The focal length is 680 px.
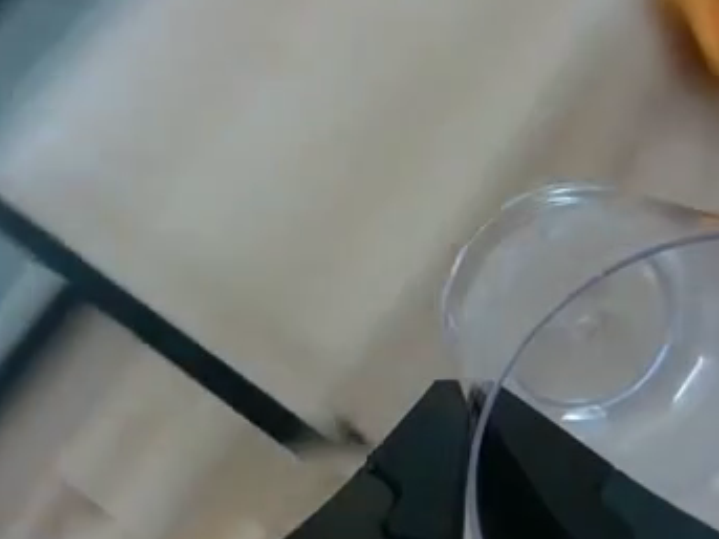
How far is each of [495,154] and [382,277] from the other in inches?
2.93

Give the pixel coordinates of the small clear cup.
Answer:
[715,361]

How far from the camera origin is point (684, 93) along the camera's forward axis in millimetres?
446

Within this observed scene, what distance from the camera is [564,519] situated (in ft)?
0.201

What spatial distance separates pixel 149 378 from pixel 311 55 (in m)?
0.237

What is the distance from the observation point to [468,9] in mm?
318

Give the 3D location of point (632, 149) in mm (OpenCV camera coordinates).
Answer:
(181, -79, 442)

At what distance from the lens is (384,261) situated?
0.291 metres

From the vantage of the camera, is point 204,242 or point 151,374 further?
point 151,374

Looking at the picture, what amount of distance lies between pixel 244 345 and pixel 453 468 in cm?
22.3

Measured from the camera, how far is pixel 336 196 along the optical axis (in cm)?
30.2

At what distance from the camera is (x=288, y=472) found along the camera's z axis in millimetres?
415

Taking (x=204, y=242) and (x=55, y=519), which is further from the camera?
(x=55, y=519)

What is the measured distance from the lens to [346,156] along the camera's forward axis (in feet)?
1.005

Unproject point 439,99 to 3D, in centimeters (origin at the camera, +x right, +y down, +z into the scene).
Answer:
(3.6, -7.7, 30.8)

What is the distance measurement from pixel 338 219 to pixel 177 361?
92 mm

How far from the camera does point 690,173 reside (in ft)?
1.416

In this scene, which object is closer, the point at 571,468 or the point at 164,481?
the point at 571,468
